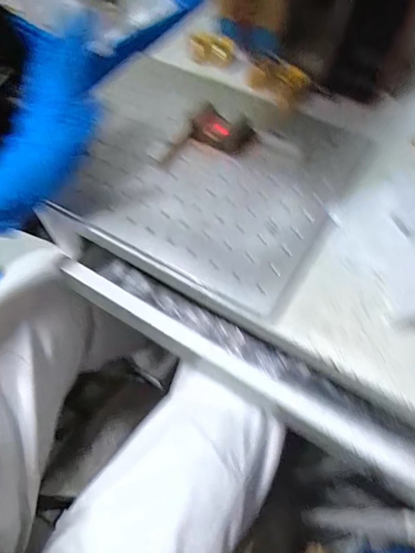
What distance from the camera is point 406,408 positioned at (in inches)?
12.30

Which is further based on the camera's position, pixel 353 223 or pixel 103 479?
pixel 103 479

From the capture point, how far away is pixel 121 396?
3.321 feet

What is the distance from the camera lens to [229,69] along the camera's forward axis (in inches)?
20.73

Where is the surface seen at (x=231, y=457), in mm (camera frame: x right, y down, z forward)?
(25, 187, 399)

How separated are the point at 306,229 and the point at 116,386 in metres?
0.779

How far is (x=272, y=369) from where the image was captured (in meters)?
0.390

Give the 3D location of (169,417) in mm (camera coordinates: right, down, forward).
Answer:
(-43, 162, 442)

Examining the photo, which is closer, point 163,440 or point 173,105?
point 163,440

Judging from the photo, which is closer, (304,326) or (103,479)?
(304,326)

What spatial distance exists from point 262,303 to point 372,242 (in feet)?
0.439

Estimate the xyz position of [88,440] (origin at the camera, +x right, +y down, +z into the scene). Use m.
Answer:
(-0.303, 0.418, 0.984)

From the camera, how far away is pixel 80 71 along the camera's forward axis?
0.860 m

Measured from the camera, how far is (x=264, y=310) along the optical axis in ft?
1.134

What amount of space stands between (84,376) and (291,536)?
2.082ft

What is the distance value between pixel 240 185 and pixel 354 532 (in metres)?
0.532

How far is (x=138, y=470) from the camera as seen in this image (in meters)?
0.428

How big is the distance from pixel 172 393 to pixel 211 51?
1.484 feet

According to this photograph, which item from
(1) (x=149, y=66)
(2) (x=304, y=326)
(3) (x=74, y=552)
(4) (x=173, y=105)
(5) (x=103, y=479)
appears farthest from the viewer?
(4) (x=173, y=105)

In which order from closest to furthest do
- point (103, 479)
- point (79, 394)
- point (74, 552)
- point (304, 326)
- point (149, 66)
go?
point (304, 326), point (74, 552), point (103, 479), point (149, 66), point (79, 394)

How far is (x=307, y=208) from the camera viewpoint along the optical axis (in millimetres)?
402

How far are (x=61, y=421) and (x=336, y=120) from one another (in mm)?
911

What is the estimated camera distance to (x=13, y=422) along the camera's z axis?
44.5 centimetres
